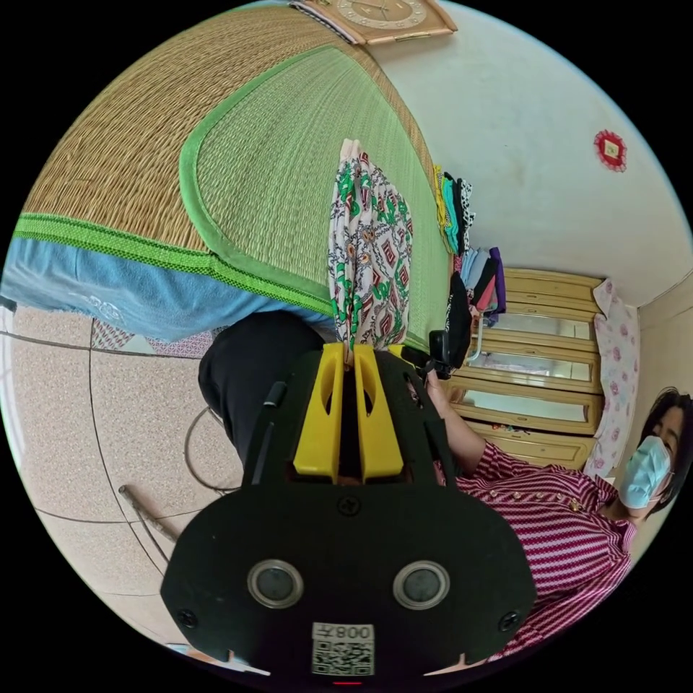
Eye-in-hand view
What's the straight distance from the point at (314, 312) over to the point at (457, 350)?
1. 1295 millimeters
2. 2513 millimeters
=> 1. 1295 millimeters
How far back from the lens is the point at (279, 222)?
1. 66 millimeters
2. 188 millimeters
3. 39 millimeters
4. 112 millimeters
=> 2. 188 millimeters
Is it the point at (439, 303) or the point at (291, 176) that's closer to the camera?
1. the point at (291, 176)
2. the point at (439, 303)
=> 1. the point at (291, 176)
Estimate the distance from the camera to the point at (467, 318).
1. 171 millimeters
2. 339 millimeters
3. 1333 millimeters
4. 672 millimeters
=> 3. 1333 millimeters
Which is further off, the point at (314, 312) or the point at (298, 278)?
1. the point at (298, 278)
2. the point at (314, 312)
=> 2. the point at (314, 312)
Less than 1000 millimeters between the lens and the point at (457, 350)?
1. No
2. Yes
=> 1. No
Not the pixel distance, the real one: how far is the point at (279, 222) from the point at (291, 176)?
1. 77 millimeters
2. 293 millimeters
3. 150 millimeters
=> 1. 77 millimeters
